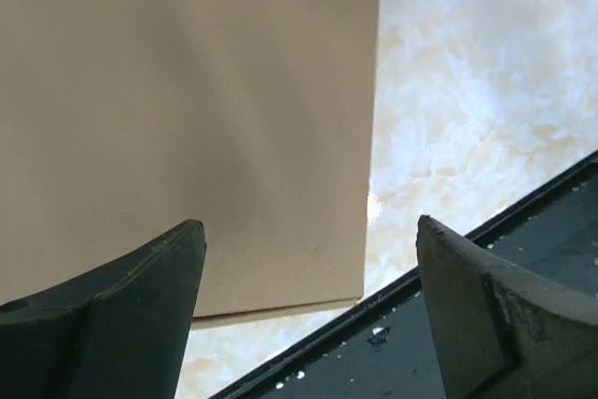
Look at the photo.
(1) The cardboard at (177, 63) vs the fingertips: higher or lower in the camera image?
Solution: higher
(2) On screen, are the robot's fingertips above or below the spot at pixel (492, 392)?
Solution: above
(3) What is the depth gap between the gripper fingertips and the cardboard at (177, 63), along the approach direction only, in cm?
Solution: about 10.0 cm
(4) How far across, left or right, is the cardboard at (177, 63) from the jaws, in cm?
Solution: left: 6.8 cm
